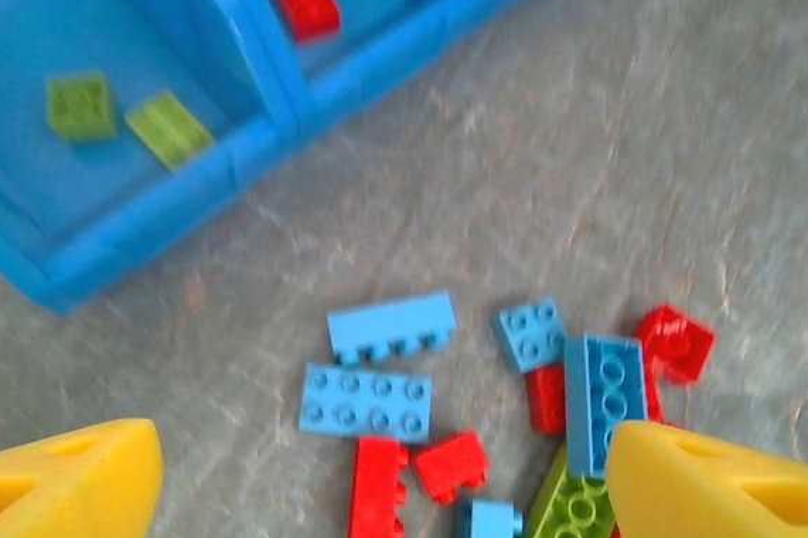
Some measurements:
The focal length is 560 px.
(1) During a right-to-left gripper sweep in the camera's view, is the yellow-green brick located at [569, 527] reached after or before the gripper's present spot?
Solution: before
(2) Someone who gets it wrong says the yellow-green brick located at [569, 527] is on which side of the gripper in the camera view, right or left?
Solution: left
